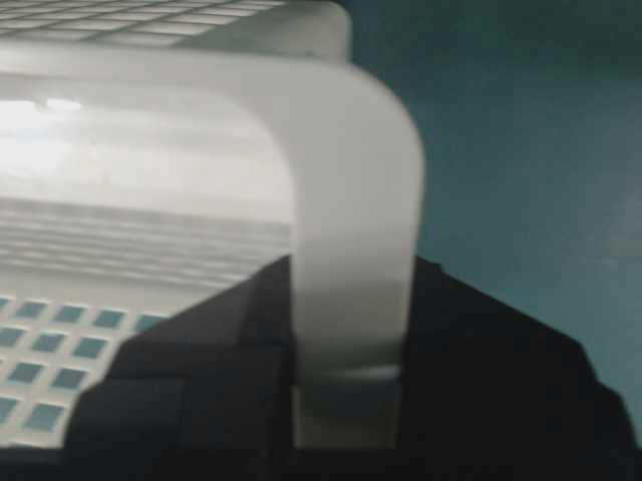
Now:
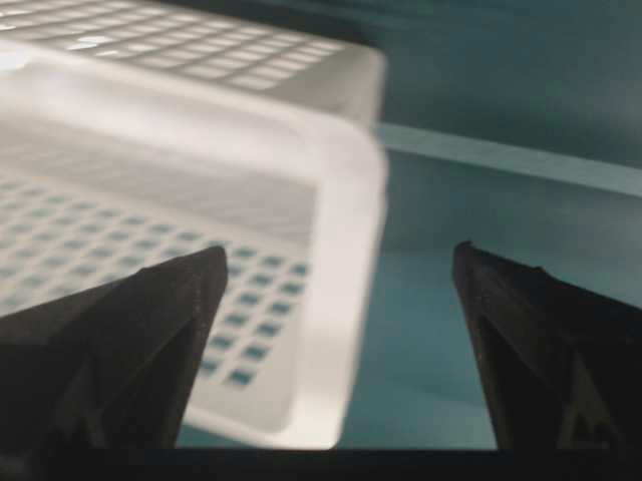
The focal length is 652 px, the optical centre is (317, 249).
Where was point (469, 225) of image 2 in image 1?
out of view
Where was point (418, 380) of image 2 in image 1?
out of view
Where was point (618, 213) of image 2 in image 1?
out of view
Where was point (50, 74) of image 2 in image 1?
out of view
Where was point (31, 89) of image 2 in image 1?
out of view
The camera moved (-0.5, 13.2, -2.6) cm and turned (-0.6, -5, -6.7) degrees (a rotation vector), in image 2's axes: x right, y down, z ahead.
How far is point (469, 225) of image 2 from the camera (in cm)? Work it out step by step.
In image 1: out of view, so can't triangulate
Estimated depth ≈ 31.1 cm
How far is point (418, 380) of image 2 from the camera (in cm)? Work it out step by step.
In image 1: out of view, so can't triangulate
Estimated depth ≈ 36.7 cm
